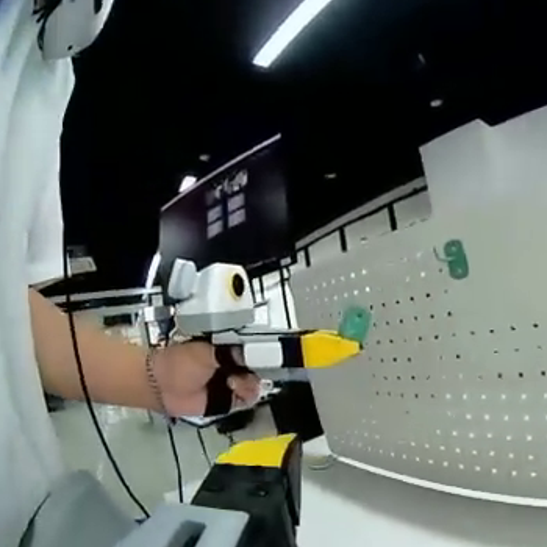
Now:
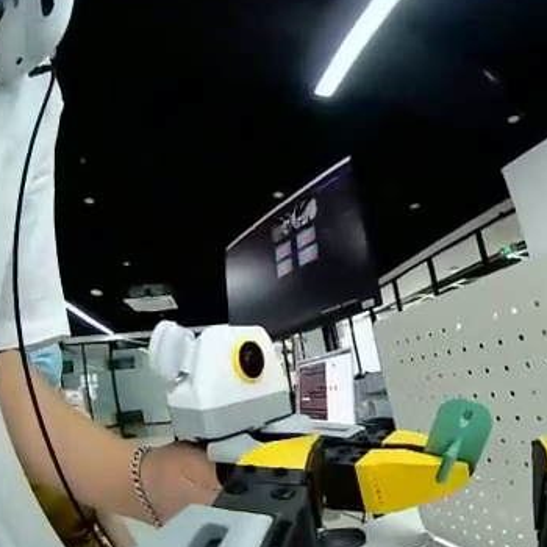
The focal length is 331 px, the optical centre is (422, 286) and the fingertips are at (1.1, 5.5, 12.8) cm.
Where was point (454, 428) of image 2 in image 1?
[352, 322]
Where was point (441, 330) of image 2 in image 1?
[350, 275]
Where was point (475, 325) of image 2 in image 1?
[375, 271]
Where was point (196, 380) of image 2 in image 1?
[206, 294]
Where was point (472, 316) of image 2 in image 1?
[368, 267]
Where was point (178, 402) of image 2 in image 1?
[189, 310]
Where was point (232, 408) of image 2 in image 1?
[226, 314]
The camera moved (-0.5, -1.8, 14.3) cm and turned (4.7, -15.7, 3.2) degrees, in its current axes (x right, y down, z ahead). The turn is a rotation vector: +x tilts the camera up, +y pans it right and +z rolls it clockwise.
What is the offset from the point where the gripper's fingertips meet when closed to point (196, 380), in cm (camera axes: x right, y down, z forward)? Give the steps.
Same point in image 1: (206, 294)
Lens distortion: too large to triangulate
Estimated depth ≈ 14.4 cm
Right of the camera ≈ -12.3 cm
Down from the camera ≈ 5.1 cm
From the fingertips = (right, down, depth) - fingertips = (-12.3, 5.1, 14.4) - (1.1, 5.5, 12.8) = (-13.4, -0.4, 1.6) cm
Between the fingers? no
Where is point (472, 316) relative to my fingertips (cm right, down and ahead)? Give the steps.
Same point in image 1: (368, 267)
Lens distortion: small
With the camera's turn undone = (368, 267) rotated by (-4.7, 15.7, -3.2) degrees = (459, 295)
Parallax in y = 295 - 316 = -21 px
Pixels from centre = 295 - 286 = 9 px
Depth = (focal length * move down - pixels from centre * move ahead) / parallax = (331 * (-1.8) - 9 * 14.3) / (-21) = (-595.8 - 128.7) / (-21) = -724.5 / (-21) = 34.5 cm
Right of the camera = (x - centre x) * depth / focal length = (472 - 422) * 34.5 / 331 = 5.2 cm
Down from the camera = (y - centre y) * depth / focal length = (316 - 286) * 34.5 / 331 = 3.1 cm
From the fingertips = (right, down, depth) - fingertips = (5.2, 3.1, 34.5) - (1.1, 5.5, 12.8) = (4.1, -2.4, 21.7) cm
Between the fingers? no
